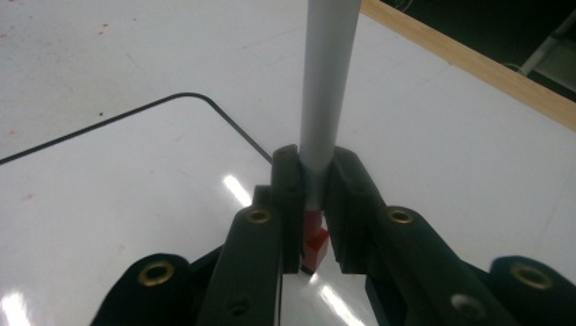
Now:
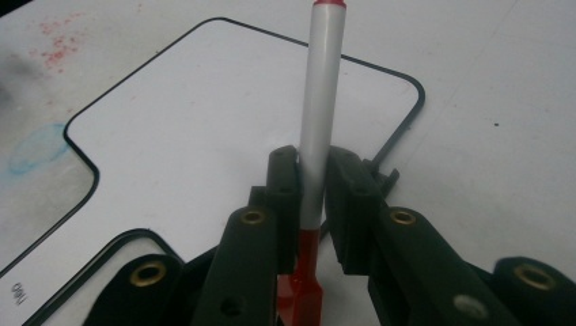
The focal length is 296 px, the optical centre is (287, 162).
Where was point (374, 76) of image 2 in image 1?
hidden
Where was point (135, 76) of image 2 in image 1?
[50, 151]
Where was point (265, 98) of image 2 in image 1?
hidden
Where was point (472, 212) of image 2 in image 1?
out of view
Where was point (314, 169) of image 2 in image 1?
moved
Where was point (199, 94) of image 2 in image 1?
[137, 229]
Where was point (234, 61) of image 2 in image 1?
[205, 184]
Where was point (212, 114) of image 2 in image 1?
hidden
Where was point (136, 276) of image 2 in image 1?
on the gripper
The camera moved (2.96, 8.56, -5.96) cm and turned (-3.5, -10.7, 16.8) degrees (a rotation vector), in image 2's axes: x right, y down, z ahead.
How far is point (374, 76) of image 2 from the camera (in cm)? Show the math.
In image 1: hidden, so can't triangulate
Depth by eye ≈ 18.5 cm
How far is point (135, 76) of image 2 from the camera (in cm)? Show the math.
In image 1: (50, 151)
Lens distortion: small
Corrected for the turn = (50, 151) rotated by (3.5, 10.7, -16.8) degrees = (133, 189)
Shift in y = 189 - 76 = 113 px
Pixels from centre = 189 - 162 = 27 px
Depth = (focal length * move down - pixels from centre * move ahead) / shift = (296 * 8.56 - 27 * (-5.96)) / 113 = (2533.76 - (-160.92)) / 113 = 2694.68 / 113 = 23.8 cm
